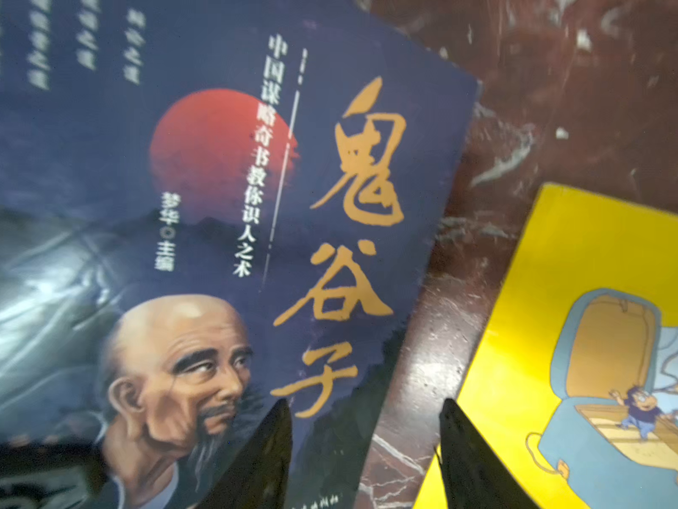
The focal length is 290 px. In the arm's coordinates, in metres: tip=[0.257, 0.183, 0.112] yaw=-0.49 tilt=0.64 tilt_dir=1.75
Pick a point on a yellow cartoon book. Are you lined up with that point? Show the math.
Yellow cartoon book: at (617, 396)
Where the gripper would land if it went straight down: (425, 342)
Gap right in the image ≈ 0.091 m
Gap up in the image ≈ -0.009 m
Image right, in the arm's axes = (cos(yaw), sin(yaw)) = (cos(-0.49), sin(-0.49)) = (0.882, -0.471)
Image up, in the arm's axes = (-sin(yaw), cos(yaw)) = (0.471, 0.882)
Move = gap right × image right + gap up × image up = 0.091 × (0.882, -0.471) + (-0.009) × (0.471, 0.882) = (0.076, -0.051) m
Goal = tip + move = (0.257, 0.183) + (0.076, -0.051) = (0.333, 0.132) m
Distance to move = √(0.076² + (-0.051)²) = 0.092 m
Lined up (within 0.02 m)? 0.092 ≥ 0.02, so no
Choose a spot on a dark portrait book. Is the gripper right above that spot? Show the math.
Dark portrait book: at (210, 156)
Where the gripper would land if it went straight down: (425, 342)
Gap right in the image ≈ -0.036 m
Gap up in the image ≈ 0.076 m
Image right, in the arm's axes = (cos(yaw), sin(yaw)) = (cos(-0.49), sin(-0.49)) = (0.882, -0.471)
Image up, in the arm's axes = (-sin(yaw), cos(yaw)) = (0.471, 0.882)
Move = gap right × image right + gap up × image up = -0.036 × (0.882, -0.471) + 0.076 × (0.471, 0.882) = (0.004, 0.084) m
Goal = tip + move = (0.257, 0.183) + (0.004, 0.084) = (0.261, 0.267) m
Distance to move = √(0.004² + 0.084²) = 0.084 m
Lined up (within 0.02 m)? 0.084 ≥ 0.02, so no
